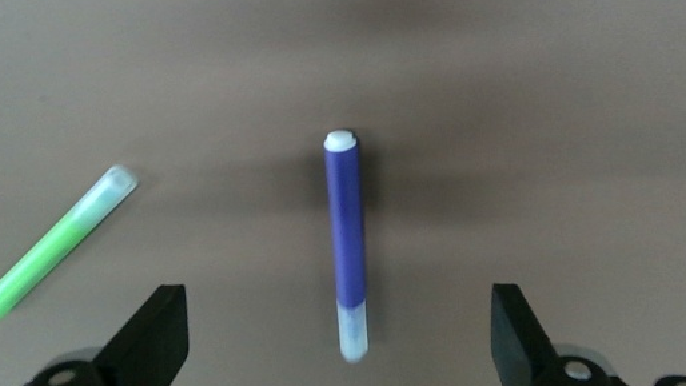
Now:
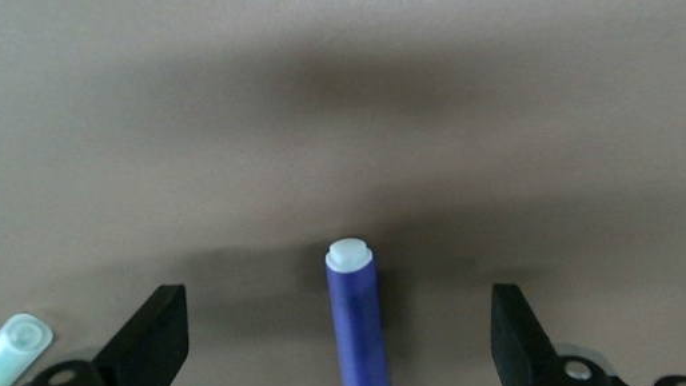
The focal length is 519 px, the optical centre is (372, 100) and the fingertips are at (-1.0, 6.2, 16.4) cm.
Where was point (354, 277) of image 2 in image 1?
[343, 155]
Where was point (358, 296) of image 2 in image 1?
[345, 169]
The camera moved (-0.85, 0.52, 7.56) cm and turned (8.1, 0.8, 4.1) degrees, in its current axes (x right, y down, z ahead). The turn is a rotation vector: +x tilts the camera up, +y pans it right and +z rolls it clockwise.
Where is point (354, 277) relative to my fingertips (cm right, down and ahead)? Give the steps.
Same point in image 1: (343, 155)
Lens distortion: small
With the camera's turn undone = (343, 155) rotated by (-8.1, -0.8, -4.1) degrees = (342, 233)
Parallax in y = 233 − 277 = -44 px
Pixels from centre = 233 − 100 = 133 px
Depth = (focal length × move down − pixels from centre × move ahead) ÷ parallax = (519 × 0.52 − 133 × 7.56) ÷ (-44) = (269.88 − 1005.48) ÷ (-44) = -735.6 ÷ (-44) = 16.7 cm
Right of the camera = (x − centre x) × depth ÷ focal length = (354 − 372) × 16.7 ÷ 519 = -0.6 cm
Down from the camera = (y − centre y) × depth ÷ focal length = (277 − 100) × 16.7 ÷ 519 = 5.7 cm
Offset = (right, down, depth) − fingertips = (-0.6, 5.7, 16.7) − (-1.0, 6.2, 16.4) = (0.4, -0.5, 0.3) cm
Between the fingers? yes
